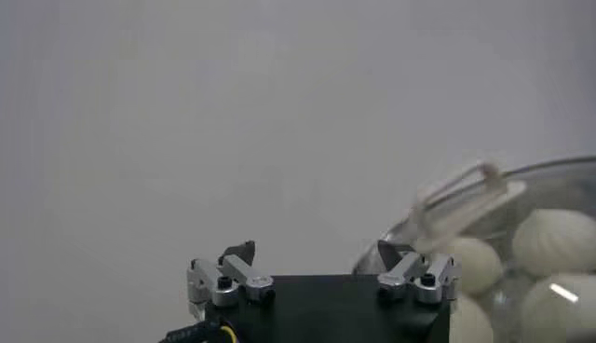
Say which is more distant from the camera: the steamer at (521,269) or pixel (88,44).
1) the steamer at (521,269)
2) pixel (88,44)
Answer:
2
From the steamer at (521,269), how far is pixel (506,102)?
1) 49.0 cm
2) 30.1 cm
Answer:
1
Camera-to-pixel (507,98) range?
1) 122.6 cm
2) 19.1 cm
3) 35.5 cm
4) 66.0 cm
Answer:
4
What's the distance between pixel (88,44) and pixel (183,188)?
1) 107.6 cm
2) 202.7 cm
3) 30.4 cm
4) 57.2 cm
Answer:
3
Find the depth of pixel (183,188).
1) 84.2 cm
2) 55.9 cm
3) 24.7 cm
4) 37.2 cm
Answer:
2
Of pixel (568,55) and pixel (464,287), which one is farther from the camera?
1) pixel (464,287)
2) pixel (568,55)
Answer:
2
